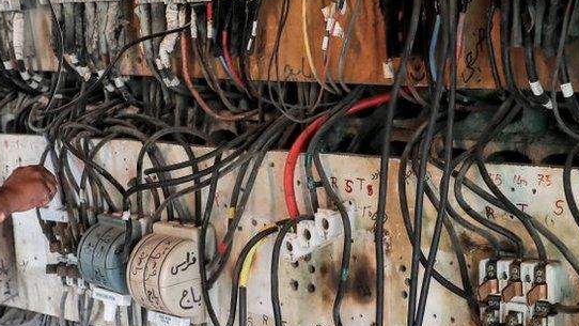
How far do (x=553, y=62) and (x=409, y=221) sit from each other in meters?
0.28

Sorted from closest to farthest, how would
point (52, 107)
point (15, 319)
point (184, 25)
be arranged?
point (184, 25), point (52, 107), point (15, 319)

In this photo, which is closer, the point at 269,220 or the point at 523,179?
the point at 523,179

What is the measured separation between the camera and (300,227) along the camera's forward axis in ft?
3.84

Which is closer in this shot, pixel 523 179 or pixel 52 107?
pixel 523 179

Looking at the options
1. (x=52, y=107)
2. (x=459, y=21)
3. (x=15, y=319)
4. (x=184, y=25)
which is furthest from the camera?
(x=15, y=319)

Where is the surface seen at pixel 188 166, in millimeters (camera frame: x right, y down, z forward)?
(-165, 5, 1310)

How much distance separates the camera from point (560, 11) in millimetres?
935

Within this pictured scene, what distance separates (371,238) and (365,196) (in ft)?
0.22

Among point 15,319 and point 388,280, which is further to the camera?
point 15,319

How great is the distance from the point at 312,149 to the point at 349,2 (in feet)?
0.71

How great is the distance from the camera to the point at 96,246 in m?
1.40

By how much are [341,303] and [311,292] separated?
0.07m

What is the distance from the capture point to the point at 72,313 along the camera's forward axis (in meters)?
1.63

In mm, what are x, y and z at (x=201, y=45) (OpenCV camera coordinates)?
(-140, -186, 1270)

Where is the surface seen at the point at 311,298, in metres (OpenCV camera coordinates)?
(0.03, 0.22, 1.28)

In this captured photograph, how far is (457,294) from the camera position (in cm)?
110

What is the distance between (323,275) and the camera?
1255 millimetres

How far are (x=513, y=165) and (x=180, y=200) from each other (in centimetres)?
60

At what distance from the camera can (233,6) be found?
1215mm

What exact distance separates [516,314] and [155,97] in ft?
2.52

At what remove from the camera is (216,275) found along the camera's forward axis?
131 cm

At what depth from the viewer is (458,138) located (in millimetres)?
1206
